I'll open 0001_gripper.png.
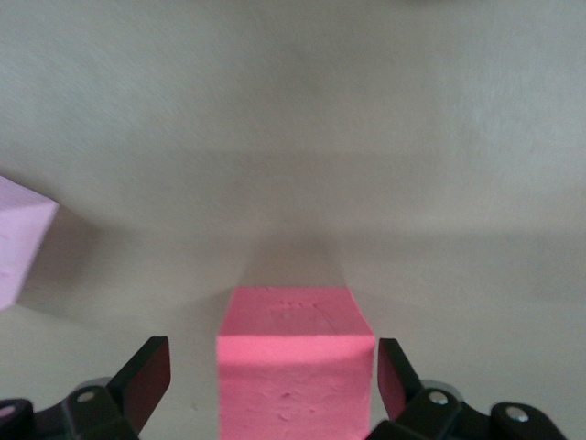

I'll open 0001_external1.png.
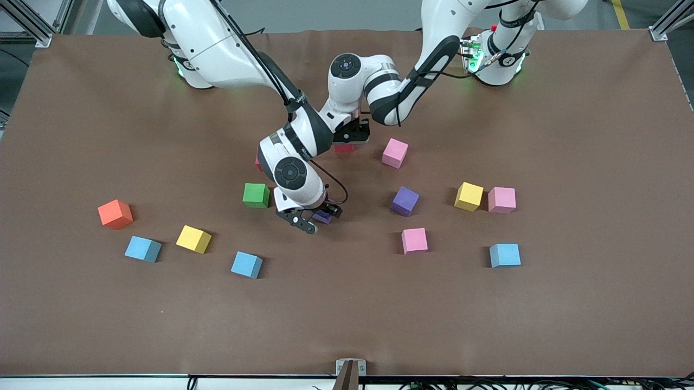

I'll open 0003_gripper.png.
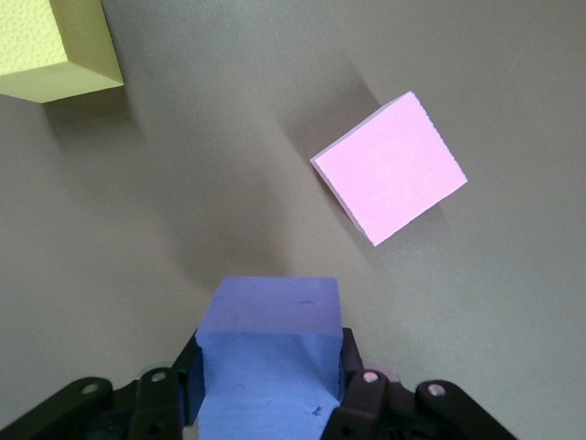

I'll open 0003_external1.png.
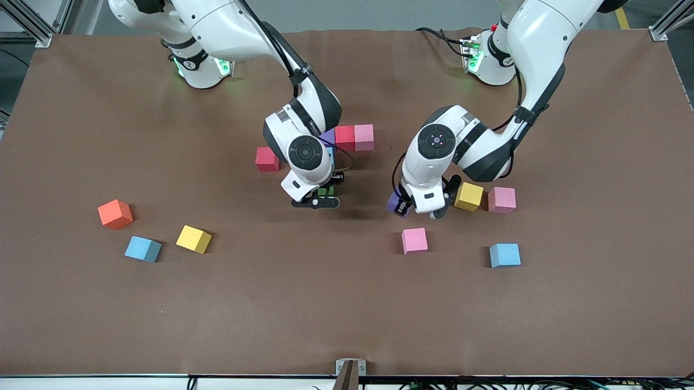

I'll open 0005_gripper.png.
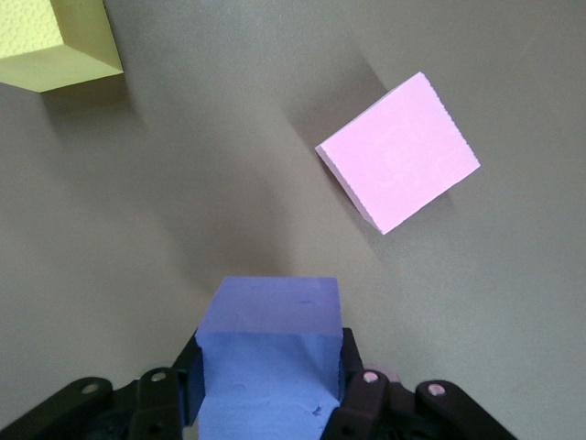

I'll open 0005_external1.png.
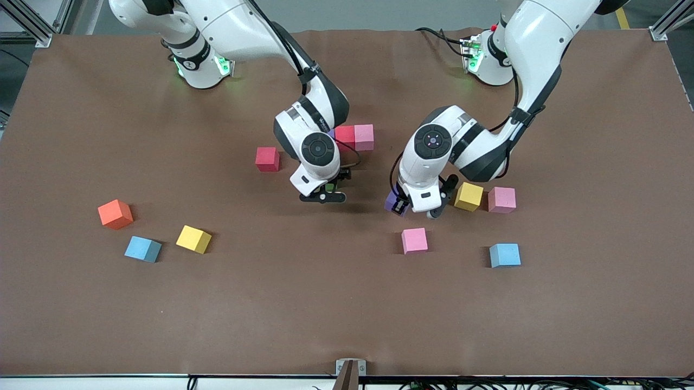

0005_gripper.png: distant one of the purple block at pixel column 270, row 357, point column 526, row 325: point column 526, row 325
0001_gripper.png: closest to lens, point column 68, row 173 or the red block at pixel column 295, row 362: red block at pixel column 295, row 362
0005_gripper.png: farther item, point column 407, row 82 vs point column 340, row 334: point column 407, row 82
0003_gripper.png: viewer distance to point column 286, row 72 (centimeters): 24.0
